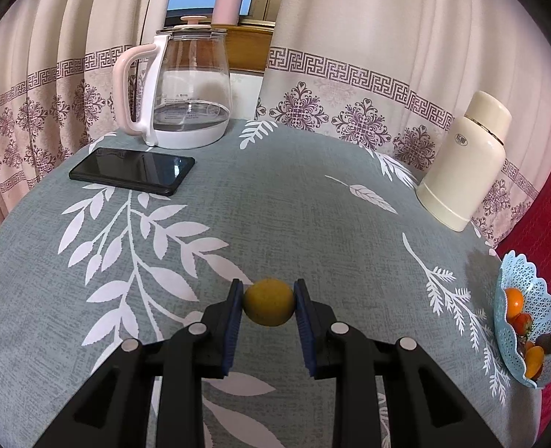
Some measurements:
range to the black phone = 22.4 centimetres
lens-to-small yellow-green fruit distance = 10.8 centimetres
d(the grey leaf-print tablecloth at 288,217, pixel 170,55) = 27.0 centimetres
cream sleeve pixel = no cream sleeve visible
